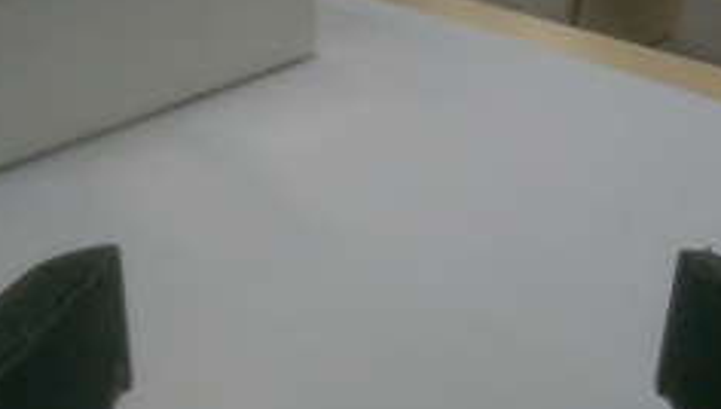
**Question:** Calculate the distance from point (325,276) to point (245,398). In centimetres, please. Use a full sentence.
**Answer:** Taking depth into account, point (325,276) and point (245,398) are 7.0 centimetres apart.

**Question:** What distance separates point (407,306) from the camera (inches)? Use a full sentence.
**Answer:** Seen from the camera, point (407,306) lies at a depth of 10.5 inches.

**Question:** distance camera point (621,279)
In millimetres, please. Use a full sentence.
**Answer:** The distance between the lens and point (621,279) is 276 millimetres.

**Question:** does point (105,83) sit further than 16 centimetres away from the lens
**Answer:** Yes.

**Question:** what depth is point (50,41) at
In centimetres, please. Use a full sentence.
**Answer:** In camera coordinates, point (50,41) has a depth of 34.5 centimetres.

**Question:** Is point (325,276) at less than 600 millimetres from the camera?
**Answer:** Yes.

